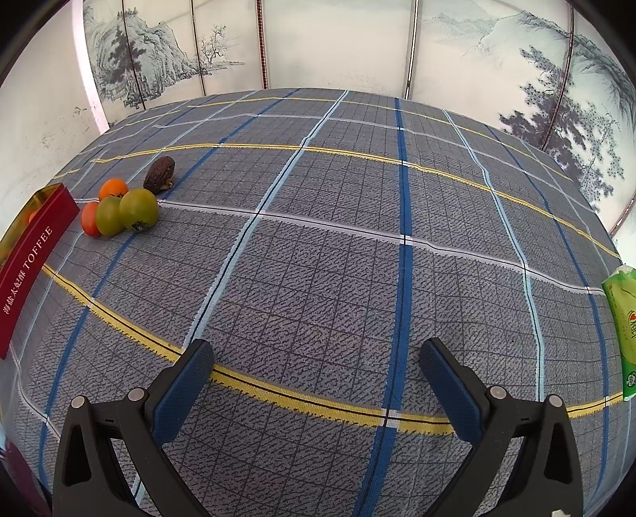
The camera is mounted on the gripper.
- Determine whether the spot at (254,138) or the spot at (336,173) is closer to the camera.
= spot at (336,173)
- Estimate how far from the lens the spot at (166,139) is. Give it in millimeters. Leave out the unit.
= 288
- what depth is the spot at (339,228) at
Give it in millimeters. Leave out the unit.
= 161
- Tell me how far into the scene the spot at (233,272) sits, measured from the camera. Give it in millimeters. Leave out the unit.
= 140
- Tell me the distance from the viewpoint to the spot at (245,110). Give it in millimeters. Leave out the unit.
= 332
- Can you tell how far the spot at (447,108) is from the camera? Give it in millimeters. Leave out the unit.
= 573
- Measure the spot at (336,173) to the spot at (339,228), straight line. Give it in millimeters. Leave out the unit.
= 68
